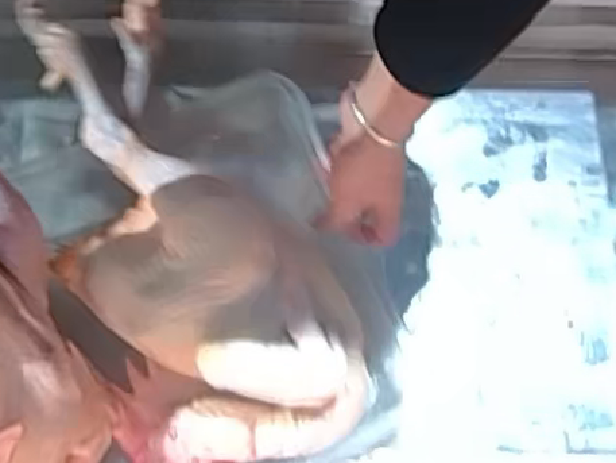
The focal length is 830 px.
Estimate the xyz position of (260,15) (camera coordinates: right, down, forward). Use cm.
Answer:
(-4.4, -20.3, 77.5)

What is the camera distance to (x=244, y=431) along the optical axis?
0.602 meters

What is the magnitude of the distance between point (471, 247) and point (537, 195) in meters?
0.079

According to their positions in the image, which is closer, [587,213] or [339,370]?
[339,370]

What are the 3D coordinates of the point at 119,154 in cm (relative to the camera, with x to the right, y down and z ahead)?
(-13.7, -5.6, 59.4)

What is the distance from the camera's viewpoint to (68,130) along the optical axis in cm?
72.9

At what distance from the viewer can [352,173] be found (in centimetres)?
59.2

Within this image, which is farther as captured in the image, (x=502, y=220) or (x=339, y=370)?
(x=502, y=220)

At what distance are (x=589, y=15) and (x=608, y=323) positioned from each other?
0.282 m

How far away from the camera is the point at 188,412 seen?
611 mm

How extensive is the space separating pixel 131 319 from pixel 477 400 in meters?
0.301

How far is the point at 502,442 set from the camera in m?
0.694

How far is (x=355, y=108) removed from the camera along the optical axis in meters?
0.575

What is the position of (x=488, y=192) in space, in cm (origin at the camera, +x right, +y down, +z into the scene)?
(16.0, -3.5, 75.1)

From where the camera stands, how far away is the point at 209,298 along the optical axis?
21.95 inches

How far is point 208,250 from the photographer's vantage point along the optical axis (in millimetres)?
565

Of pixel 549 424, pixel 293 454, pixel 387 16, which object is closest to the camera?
pixel 387 16

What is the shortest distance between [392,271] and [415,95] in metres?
0.215

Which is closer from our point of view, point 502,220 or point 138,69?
point 138,69

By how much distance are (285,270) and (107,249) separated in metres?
0.136

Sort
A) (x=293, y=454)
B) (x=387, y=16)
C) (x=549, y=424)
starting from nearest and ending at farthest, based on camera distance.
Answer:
(x=387, y=16)
(x=293, y=454)
(x=549, y=424)

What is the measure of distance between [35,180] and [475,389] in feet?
1.370

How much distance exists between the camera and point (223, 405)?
61.0 cm
